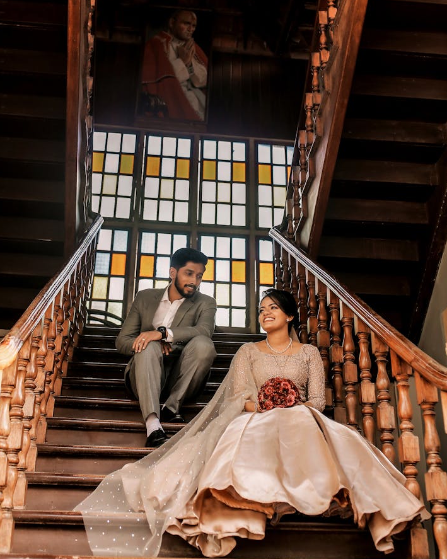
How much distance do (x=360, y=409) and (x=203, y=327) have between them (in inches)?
57.3

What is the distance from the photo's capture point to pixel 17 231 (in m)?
5.17

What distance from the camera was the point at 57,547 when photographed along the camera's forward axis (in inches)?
107

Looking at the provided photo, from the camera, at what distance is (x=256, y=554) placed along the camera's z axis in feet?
8.94

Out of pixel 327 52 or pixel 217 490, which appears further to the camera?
pixel 327 52

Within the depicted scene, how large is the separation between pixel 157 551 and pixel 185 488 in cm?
27

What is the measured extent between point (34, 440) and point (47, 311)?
0.70m

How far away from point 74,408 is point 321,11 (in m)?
3.08

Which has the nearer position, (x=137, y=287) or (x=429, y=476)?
(x=429, y=476)

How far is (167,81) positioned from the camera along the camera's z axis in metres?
7.78

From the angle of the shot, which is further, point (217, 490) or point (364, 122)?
point (364, 122)

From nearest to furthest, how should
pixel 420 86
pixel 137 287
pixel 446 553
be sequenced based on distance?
pixel 446 553 < pixel 420 86 < pixel 137 287

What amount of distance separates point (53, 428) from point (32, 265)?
6.66 ft

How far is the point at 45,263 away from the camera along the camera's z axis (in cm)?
535

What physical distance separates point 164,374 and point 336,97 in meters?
2.05

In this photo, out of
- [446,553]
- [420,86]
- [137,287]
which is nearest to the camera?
[446,553]

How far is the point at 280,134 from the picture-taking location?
7.68 meters

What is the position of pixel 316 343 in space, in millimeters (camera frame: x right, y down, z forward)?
(589, 405, 4315)

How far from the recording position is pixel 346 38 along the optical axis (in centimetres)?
412

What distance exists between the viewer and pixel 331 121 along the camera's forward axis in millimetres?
4359

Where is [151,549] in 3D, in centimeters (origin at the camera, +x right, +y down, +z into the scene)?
(-28, 104, 261)

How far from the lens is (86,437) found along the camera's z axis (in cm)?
364

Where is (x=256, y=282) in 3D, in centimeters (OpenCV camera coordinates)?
(33, 3, 687)
